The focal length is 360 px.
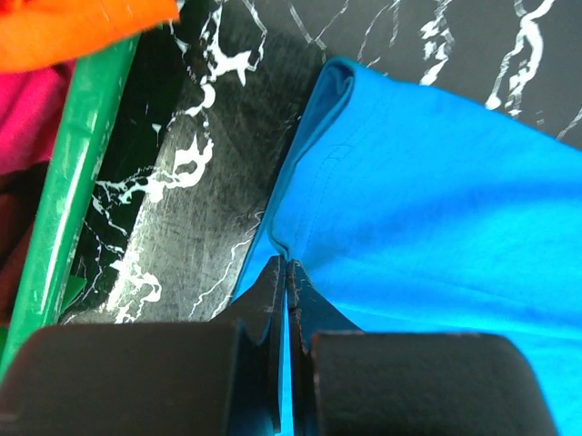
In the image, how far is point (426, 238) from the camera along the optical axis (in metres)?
0.17

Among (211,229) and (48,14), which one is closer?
(48,14)

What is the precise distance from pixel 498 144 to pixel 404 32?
0.235ft

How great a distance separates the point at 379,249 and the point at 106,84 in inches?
5.05

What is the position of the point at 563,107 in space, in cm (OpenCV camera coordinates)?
(15.1, -6.4, 19.6)

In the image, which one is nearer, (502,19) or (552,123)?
(502,19)

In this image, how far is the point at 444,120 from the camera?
164 mm

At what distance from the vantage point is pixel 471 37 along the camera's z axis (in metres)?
0.18

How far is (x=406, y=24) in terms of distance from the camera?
17.0cm

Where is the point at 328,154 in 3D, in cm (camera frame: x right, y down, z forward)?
(1.6, -3.0, 15.9)

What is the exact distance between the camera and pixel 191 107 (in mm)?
166

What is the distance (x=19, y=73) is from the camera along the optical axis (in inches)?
3.89

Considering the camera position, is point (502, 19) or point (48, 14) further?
point (502, 19)

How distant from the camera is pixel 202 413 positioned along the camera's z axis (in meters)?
0.04

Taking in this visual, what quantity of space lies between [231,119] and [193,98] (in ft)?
0.07

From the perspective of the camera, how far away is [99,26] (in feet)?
0.30

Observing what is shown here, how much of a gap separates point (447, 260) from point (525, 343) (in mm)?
156
